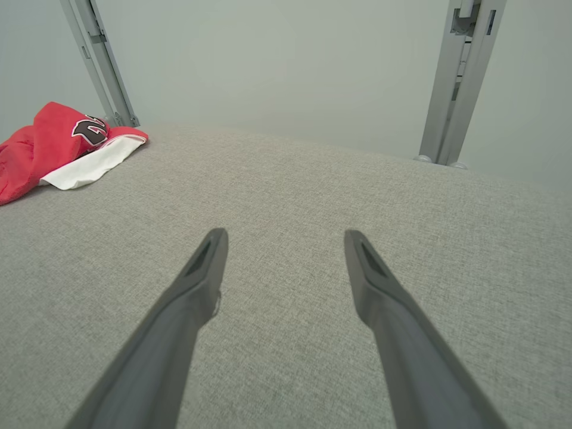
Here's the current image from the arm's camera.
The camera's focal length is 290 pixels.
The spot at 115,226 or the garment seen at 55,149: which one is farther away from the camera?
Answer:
It would be the garment seen at 55,149.
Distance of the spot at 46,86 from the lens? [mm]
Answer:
Depth: 801 mm.
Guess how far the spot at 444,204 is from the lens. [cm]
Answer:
That's 26.9 cm.
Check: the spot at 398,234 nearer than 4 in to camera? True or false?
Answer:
False.
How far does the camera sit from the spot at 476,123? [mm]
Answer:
Estimated at 549 mm.
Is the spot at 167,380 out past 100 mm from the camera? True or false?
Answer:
False.
